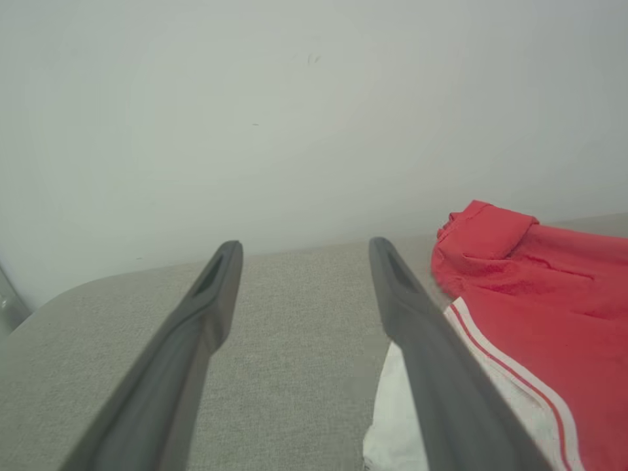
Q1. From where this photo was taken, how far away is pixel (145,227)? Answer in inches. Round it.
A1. Estimated at 24 inches.

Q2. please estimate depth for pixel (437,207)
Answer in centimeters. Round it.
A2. 63 centimeters or so.

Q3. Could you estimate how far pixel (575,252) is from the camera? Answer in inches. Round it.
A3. It's about 13 inches away.

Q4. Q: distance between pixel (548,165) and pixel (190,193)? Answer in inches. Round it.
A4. roughly 27 inches

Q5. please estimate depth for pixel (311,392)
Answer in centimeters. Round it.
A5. Maybe 24 centimeters.

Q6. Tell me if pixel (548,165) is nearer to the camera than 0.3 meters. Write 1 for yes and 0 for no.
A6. 0

